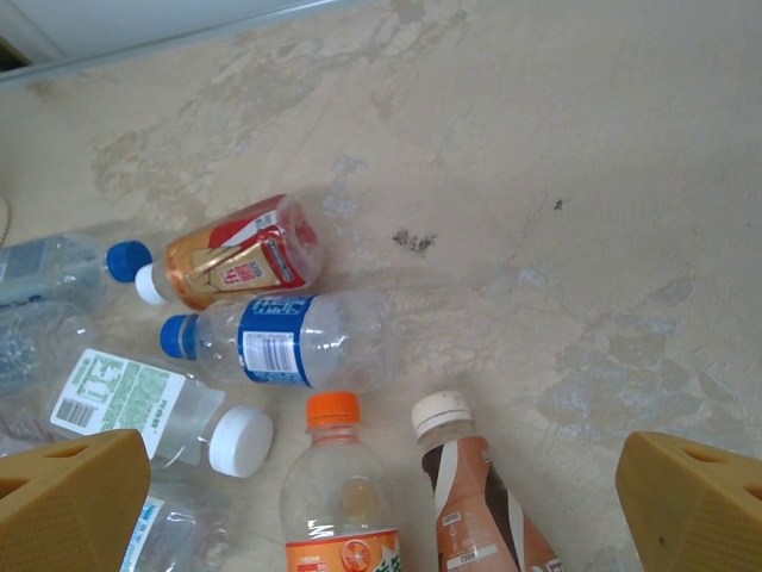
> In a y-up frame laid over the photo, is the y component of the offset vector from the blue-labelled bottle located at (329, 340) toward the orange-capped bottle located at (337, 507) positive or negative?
negative
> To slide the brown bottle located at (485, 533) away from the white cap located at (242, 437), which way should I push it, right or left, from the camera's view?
right
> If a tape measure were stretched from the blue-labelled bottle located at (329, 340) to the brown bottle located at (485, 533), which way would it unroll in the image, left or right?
right
